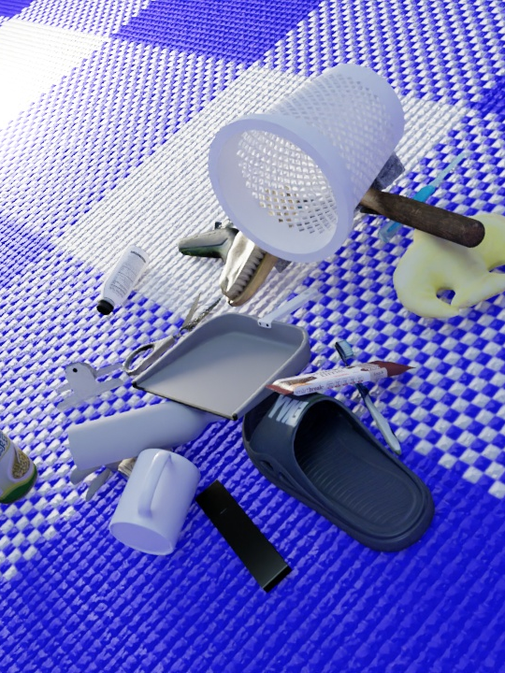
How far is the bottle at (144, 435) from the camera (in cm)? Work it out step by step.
Edge pixels: (72, 458), (217, 416)
Physical size parallel to the image plane ≈ 17.2 cm
Size in the image = √((217 - 72)² + (458 - 416)²) = 151 px
Focal length ≈ 860 px
Depth = focal length × physical size / size in the image = 860 × 17.2 / 151 = 98.0 cm
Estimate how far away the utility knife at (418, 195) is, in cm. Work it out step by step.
Edge pixels: (465, 150), (380, 239)
Physical size parallel to the image plane ≈ 16.3 cm
Size in the image = √((465 - 380)² + (239 - 150)²) = 123 px
Depth = focal length × physical size / size in the image = 860 × 16.3 / 123 = 114.0 cm
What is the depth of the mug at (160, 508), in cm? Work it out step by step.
Edge pixels: (174, 452), (137, 550)
Physical size parallel to the image plane ≈ 11.3 cm
Size in the image = √((174 - 137)² + (550 - 452)²) = 105 px
Depth = focal length × physical size / size in the image = 860 × 11.3 / 105 = 92.6 cm
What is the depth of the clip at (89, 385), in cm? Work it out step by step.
Edge pixels: (57, 393), (120, 363)
Physical size parallel to the image plane ≈ 9.4 cm
Size in the image = √((120 - 57)² + (393 - 363)²) = 70 px
Depth = focal length × physical size / size in the image = 860 × 9.4 / 70 = 115.5 cm
